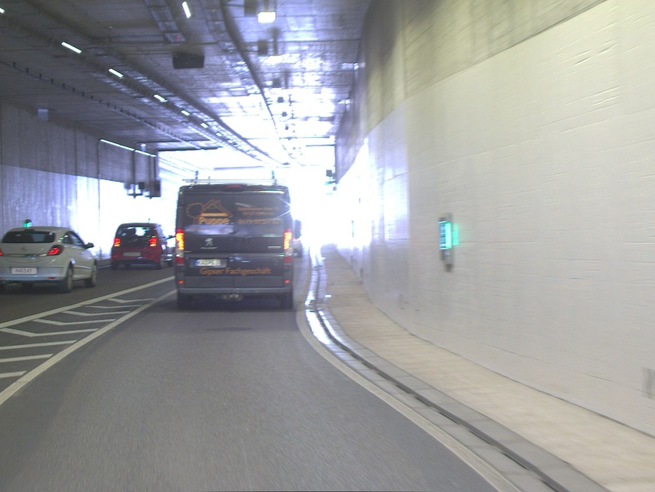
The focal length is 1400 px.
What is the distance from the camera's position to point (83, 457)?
29.6 feet

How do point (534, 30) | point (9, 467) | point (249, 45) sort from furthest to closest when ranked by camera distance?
point (249, 45)
point (534, 30)
point (9, 467)

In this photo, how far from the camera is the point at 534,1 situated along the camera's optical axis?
12.3 m

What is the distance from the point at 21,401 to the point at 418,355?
5.07 m

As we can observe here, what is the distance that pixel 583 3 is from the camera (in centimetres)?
1095

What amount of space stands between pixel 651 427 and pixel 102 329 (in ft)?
38.3

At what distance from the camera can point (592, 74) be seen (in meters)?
10.7

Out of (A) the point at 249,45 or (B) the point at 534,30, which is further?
(A) the point at 249,45

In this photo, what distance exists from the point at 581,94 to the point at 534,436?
2837mm

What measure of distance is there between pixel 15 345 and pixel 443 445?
29.8 ft

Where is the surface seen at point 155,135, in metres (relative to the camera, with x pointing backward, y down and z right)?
(-57.90, -4.56, -7.11)

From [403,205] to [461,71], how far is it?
5.49 m

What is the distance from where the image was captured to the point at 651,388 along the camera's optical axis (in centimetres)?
959

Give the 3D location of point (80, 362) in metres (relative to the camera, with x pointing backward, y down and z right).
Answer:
(-15.34, 1.26, -2.71)

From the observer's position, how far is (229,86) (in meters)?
37.5

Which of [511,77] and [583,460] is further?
[511,77]

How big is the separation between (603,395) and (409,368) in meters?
3.94

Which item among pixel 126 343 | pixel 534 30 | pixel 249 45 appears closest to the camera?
pixel 534 30

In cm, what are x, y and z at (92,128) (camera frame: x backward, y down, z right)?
(-4873, -404, -819)

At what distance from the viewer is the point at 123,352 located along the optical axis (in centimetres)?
1636

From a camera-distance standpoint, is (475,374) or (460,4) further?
(460,4)

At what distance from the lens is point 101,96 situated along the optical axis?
128ft

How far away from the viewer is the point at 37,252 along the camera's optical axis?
29.0 metres
